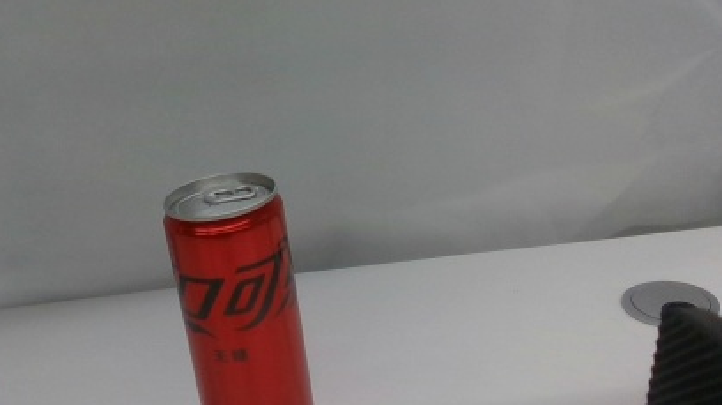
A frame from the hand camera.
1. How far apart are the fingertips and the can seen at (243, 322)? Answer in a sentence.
That's about 0.245 m.
